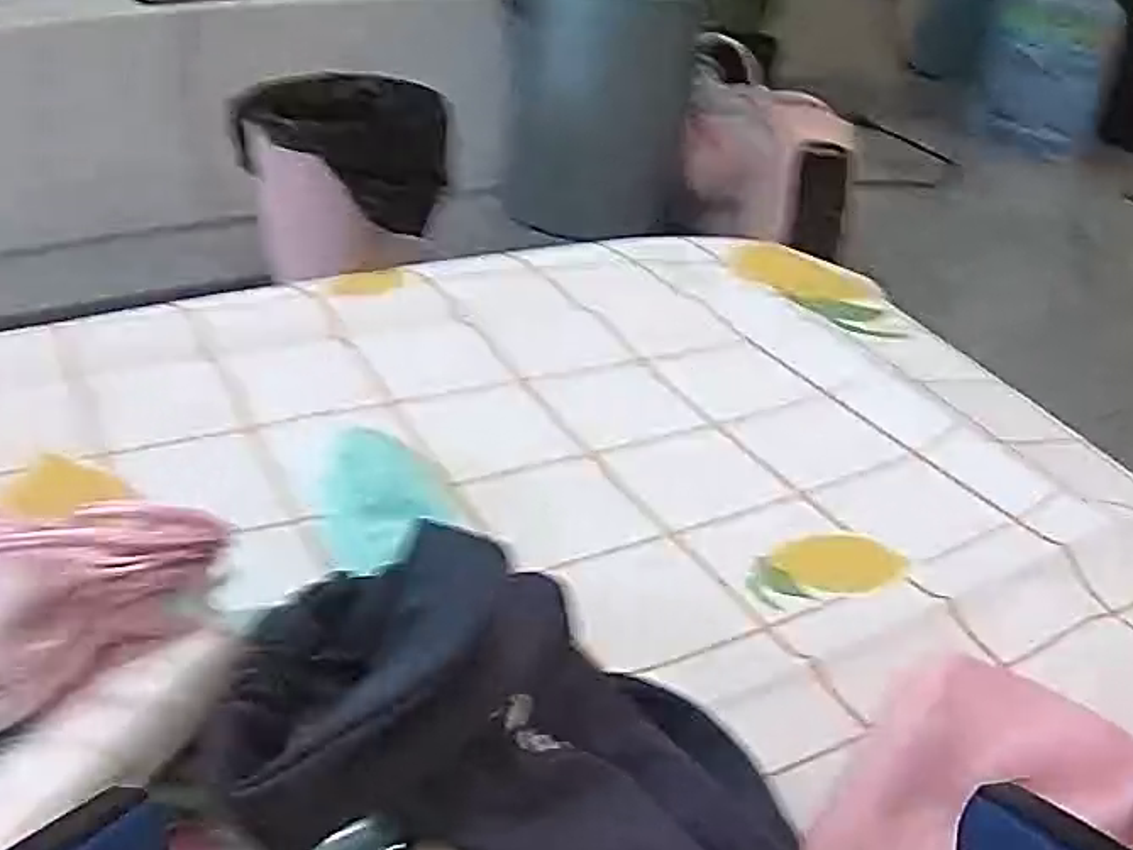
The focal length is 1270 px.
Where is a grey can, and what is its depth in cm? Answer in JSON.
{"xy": [607, 4], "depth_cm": 154.5}
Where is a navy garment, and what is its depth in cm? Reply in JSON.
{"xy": [429, 693], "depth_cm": 22.1}
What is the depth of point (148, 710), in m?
0.227
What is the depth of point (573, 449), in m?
0.414
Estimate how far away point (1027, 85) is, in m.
2.353
